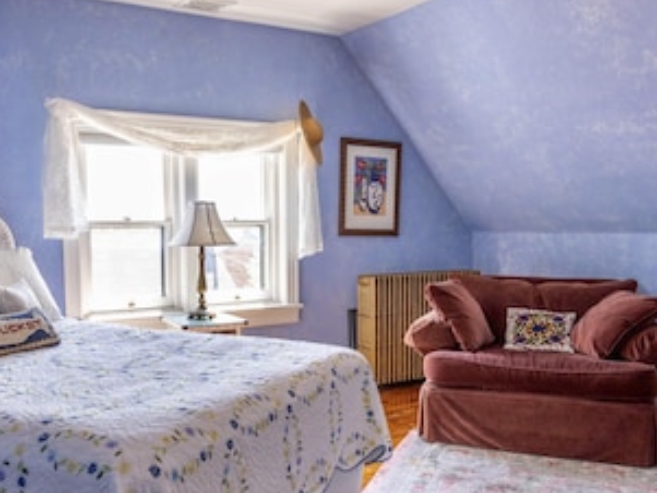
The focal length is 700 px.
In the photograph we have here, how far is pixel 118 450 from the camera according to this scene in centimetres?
155

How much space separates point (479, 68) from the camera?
4300 mm

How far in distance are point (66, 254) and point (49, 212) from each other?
26cm

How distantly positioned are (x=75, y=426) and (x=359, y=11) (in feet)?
11.2

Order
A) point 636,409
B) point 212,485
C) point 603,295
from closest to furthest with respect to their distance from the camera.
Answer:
point 212,485 < point 636,409 < point 603,295

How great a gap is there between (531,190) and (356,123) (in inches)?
50.9

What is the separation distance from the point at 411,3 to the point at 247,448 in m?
3.06

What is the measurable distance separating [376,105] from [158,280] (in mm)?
2031

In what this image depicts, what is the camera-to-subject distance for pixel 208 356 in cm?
258

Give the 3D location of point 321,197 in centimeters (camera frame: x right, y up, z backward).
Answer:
(-6, 33, -489)

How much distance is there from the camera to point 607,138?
4.13 metres

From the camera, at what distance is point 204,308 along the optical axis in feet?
13.3

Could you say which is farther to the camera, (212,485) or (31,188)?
(31,188)

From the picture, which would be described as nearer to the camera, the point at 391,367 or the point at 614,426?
the point at 614,426

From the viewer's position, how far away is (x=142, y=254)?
425cm

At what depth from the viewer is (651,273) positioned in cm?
457

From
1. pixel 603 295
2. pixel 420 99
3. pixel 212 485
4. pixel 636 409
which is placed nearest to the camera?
pixel 212 485

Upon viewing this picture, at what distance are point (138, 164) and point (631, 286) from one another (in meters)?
3.02

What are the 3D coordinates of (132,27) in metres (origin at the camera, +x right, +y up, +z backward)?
(-1.15, 1.26, -4.08)

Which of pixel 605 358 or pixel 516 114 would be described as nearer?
pixel 605 358

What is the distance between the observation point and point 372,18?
178 inches

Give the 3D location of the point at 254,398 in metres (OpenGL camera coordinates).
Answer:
(-0.23, -0.47, -2.11)

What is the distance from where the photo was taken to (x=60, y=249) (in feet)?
12.7
